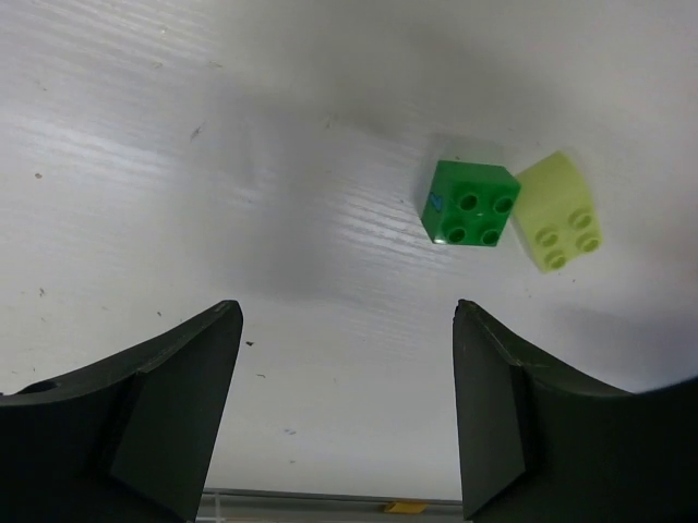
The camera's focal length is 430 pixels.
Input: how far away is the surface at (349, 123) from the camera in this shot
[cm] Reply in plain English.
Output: The depth of the surface at (349, 123) is 16.9 centimetres.
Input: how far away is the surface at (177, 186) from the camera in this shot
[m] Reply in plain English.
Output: From the viewpoint of this photo, the surface at (177, 186) is 0.175 metres away.
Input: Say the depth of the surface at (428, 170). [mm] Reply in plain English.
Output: Looking through the camera, the surface at (428, 170) is about 187 millimetres away.
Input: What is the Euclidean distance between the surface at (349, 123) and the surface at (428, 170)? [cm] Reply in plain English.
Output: A straight line from the surface at (349, 123) to the surface at (428, 170) would be 4.1 centimetres long.
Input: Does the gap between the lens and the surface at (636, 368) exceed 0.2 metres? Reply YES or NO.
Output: YES
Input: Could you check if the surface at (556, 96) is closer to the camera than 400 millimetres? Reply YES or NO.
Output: YES
